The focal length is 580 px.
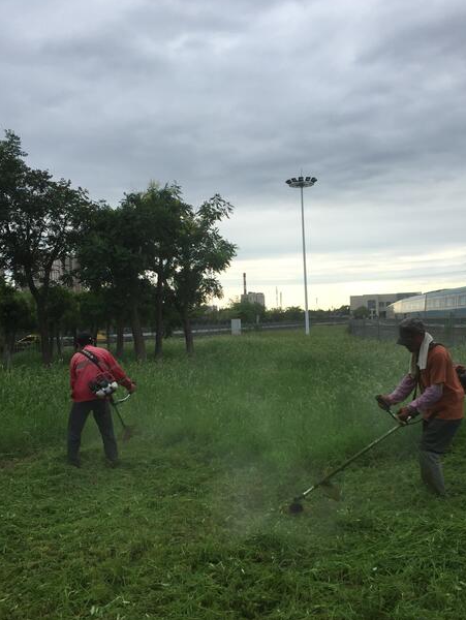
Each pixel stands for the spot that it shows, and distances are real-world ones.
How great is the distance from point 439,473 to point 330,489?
0.93 m

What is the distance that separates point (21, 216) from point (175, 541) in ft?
67.9

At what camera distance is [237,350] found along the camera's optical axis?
21109mm

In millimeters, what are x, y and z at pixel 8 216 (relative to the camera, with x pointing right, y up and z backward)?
(-8356, 3465, -22217)

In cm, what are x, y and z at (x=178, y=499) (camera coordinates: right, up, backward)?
(-51, -175, -533)

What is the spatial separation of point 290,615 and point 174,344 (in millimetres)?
33405

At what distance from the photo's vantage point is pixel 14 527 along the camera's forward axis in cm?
475

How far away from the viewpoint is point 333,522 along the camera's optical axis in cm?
448

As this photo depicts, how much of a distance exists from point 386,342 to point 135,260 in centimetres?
989

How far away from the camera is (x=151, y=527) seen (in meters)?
4.64

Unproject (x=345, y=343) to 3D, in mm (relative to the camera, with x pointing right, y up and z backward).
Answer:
(4323, -1298, -22310)

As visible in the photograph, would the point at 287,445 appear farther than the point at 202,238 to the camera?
No

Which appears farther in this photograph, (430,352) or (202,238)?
(202,238)

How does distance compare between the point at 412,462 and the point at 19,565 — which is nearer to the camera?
the point at 19,565

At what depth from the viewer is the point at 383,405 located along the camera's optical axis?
491 cm

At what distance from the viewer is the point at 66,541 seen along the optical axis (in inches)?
175

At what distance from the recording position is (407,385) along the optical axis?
4975 mm

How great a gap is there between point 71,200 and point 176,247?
458 cm

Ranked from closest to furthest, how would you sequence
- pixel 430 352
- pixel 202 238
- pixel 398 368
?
pixel 430 352 → pixel 398 368 → pixel 202 238

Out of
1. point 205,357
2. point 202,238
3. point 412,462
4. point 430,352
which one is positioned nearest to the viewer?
point 430,352

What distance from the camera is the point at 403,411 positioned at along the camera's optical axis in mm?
4587

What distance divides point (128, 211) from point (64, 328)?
1549 cm

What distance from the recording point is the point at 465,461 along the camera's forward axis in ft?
18.8
